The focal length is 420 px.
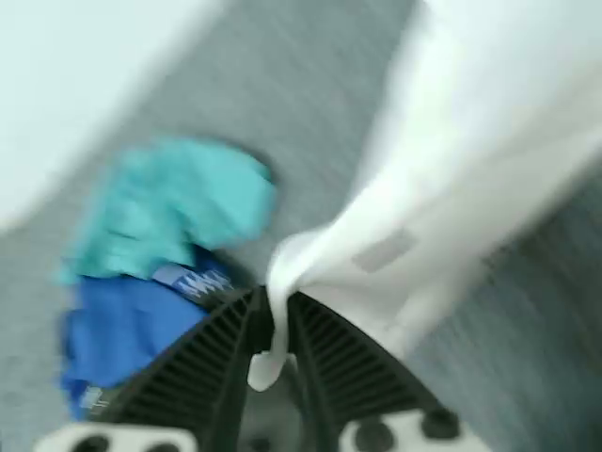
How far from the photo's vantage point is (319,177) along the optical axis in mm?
340

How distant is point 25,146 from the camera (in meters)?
0.483

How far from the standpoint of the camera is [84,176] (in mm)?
481

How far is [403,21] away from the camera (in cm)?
32.8

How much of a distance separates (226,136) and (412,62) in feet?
0.570

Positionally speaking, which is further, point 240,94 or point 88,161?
point 88,161

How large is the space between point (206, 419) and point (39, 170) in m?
0.536

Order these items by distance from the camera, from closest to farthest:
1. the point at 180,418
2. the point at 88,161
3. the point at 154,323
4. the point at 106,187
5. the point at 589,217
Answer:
the point at 180,418, the point at 589,217, the point at 154,323, the point at 106,187, the point at 88,161

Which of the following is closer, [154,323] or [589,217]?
[589,217]

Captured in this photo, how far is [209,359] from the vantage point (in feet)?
0.316

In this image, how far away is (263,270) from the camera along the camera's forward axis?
34.6 cm

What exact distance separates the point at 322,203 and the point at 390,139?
71mm

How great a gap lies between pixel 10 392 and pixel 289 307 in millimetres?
486

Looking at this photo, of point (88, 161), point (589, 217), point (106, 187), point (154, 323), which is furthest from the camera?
point (88, 161)

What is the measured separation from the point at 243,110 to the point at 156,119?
0.360 feet

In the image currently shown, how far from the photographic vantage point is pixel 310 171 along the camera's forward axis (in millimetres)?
344

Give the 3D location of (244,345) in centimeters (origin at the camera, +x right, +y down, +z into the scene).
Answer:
(-1.4, 2.9, 10.7)

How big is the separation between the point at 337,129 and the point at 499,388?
0.213 m

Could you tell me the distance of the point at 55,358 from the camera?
0.439 metres

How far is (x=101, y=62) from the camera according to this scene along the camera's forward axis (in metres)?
0.448

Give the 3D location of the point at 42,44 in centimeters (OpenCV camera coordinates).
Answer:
(-24.7, -17.6, 40.8)

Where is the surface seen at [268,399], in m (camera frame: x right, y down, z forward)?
(-0.021, 0.118, 0.292)

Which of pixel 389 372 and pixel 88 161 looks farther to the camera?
pixel 88 161
